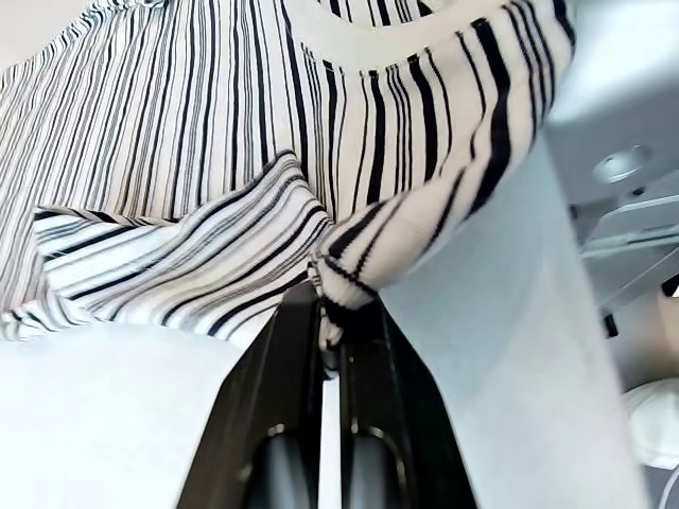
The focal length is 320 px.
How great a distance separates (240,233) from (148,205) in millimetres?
75

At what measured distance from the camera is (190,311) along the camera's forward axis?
0.13 meters

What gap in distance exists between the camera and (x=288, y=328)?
6.9cm

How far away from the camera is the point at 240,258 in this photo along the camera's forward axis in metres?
0.13

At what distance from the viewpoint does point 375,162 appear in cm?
12.8

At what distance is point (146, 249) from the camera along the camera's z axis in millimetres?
144

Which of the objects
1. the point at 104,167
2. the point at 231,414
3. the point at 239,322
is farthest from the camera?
the point at 104,167

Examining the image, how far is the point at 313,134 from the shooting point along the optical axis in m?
0.15

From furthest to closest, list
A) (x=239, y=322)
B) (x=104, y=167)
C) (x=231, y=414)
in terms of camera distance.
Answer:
(x=104, y=167), (x=239, y=322), (x=231, y=414)

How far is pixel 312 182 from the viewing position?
0.450ft

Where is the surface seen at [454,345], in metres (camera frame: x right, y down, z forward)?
(0.040, 0.026, 0.114)

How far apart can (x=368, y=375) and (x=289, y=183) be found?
100mm

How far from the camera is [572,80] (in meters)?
0.11

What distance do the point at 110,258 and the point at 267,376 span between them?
0.417 ft

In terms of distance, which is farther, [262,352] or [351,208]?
[351,208]

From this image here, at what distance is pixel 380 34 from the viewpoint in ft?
0.50

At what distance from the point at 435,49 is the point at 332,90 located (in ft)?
0.15

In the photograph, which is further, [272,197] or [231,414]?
[272,197]

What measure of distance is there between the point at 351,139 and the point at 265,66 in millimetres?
81

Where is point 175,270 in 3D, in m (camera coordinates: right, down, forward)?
(-0.072, 0.000, 0.139)

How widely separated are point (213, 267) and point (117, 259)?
0.05 m

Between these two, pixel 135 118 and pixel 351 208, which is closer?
pixel 351 208

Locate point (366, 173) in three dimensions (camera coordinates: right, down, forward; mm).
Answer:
(10, -39, 128)
